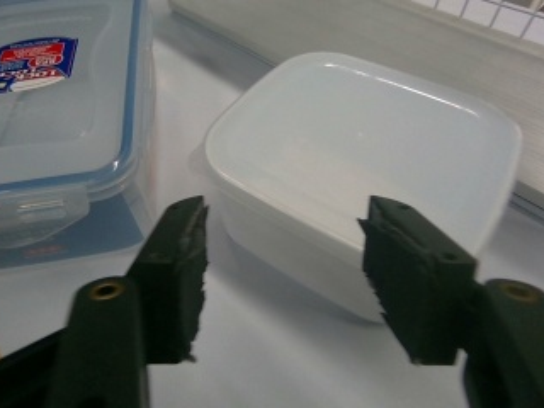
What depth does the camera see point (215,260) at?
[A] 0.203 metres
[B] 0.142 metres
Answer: A
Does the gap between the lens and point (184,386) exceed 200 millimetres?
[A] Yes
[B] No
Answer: B
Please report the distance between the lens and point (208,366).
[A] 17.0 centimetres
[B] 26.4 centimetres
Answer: A
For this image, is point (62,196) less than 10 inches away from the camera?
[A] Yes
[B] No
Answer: A
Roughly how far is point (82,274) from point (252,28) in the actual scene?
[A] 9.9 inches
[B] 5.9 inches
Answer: A
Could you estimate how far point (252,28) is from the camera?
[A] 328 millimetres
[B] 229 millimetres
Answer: A
